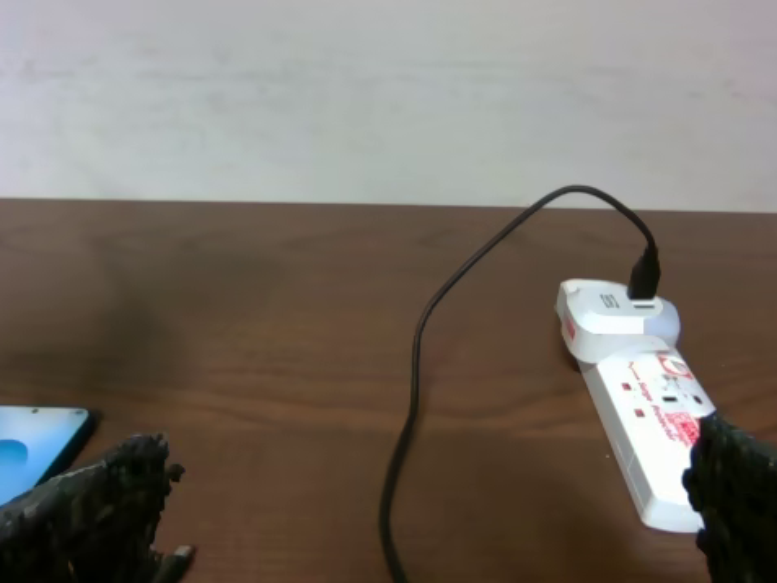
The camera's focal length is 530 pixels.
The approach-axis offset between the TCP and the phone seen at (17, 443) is 6in.
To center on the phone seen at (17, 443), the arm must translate left.
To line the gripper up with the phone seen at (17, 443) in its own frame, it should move 9in to the left and 5in down.
